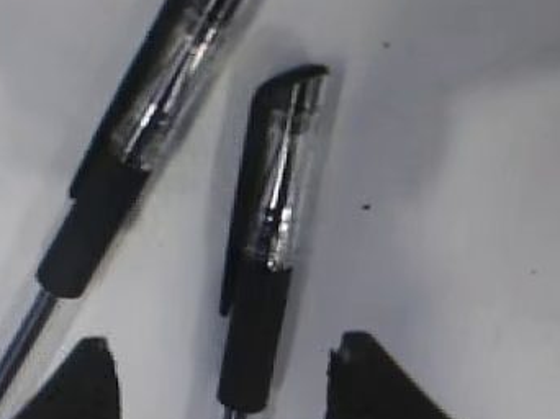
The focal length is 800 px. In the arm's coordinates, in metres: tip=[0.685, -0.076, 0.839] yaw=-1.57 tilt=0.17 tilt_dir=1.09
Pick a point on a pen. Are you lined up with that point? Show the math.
Pen: pixel (172, 72)
Where the gripper would land: (240, 267)
Offset right in the picture ≈ -0.013 m
Offset up in the picture ≈ 0.036 m
Picture right, in the arm's axes = (cos(yaw), sin(yaw)) = (cos(-1.57), sin(-1.57)) = (0.001, -1.000)
Picture up, in the arm's axes = (-sin(yaw), cos(yaw)) = (1.000, 0.001)
Move = offset right · picture right + offset up · picture up = -0.013 · (0.001, -1.000) + 0.036 · (1.000, 0.001) = (0.036, 0.013) m
Goal = tip + move = (0.685, -0.076) + (0.036, 0.013) = (0.721, -0.063) m
Length of the move = √(0.036² + 0.013²) = 0.038 m
Lined up (within 0.02 m)? 0.038 ≥ 0.02, so no
